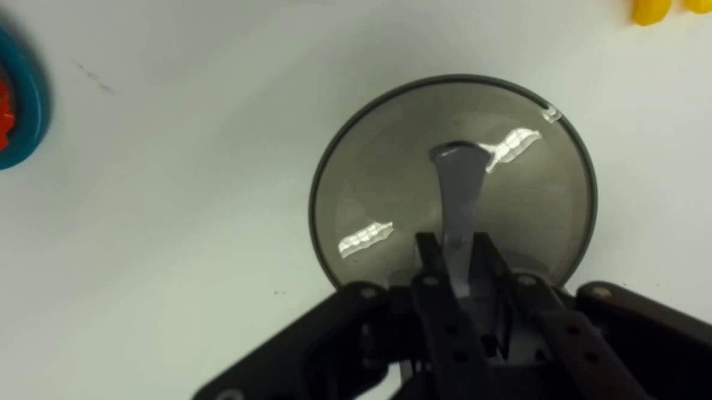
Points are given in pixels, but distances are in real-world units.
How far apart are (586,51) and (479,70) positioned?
0.056 meters

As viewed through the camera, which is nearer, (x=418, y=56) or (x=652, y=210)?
(x=418, y=56)

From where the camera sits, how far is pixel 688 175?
25.9 cm

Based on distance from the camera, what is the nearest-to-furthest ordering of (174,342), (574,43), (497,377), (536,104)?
(497,377) → (536,104) → (574,43) → (174,342)

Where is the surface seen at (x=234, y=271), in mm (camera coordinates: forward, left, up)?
(295, 81, -48)

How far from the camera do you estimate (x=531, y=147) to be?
0.558ft

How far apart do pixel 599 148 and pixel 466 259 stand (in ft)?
0.460

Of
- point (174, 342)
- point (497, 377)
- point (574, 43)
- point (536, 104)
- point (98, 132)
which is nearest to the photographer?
point (497, 377)

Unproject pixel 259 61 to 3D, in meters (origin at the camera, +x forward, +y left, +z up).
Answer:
(0.239, 0.051, 0.074)

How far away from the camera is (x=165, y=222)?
281 millimetres

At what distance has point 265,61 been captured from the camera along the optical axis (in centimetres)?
23.9

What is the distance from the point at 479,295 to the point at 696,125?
0.194 m

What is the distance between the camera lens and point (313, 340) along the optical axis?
0.100m

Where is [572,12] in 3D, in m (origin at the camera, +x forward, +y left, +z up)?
(0.224, -0.110, 0.095)

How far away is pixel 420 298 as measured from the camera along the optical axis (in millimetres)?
118

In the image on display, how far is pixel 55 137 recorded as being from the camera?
260 mm

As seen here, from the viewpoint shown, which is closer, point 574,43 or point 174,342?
point 574,43

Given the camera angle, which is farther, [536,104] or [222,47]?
[222,47]

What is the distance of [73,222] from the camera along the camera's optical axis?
0.927 feet

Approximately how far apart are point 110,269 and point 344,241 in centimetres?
19.3

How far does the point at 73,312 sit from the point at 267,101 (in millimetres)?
209

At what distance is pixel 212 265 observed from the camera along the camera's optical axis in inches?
11.55

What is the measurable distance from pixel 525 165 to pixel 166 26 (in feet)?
0.626
